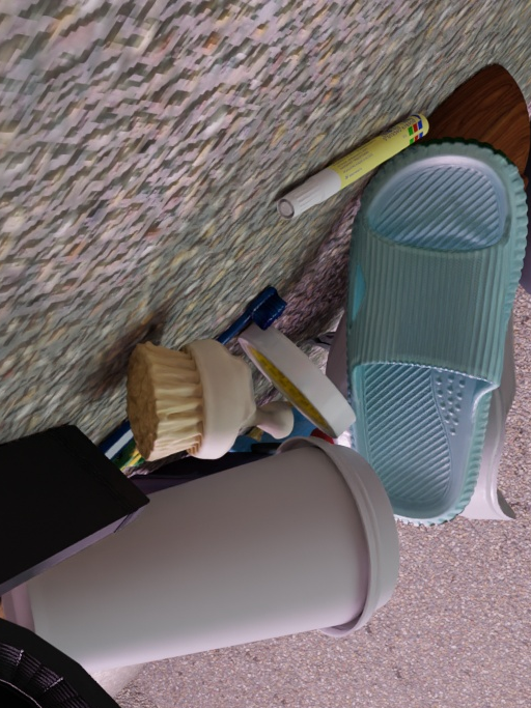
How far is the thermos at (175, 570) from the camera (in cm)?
58.1
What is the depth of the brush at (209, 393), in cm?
56.2
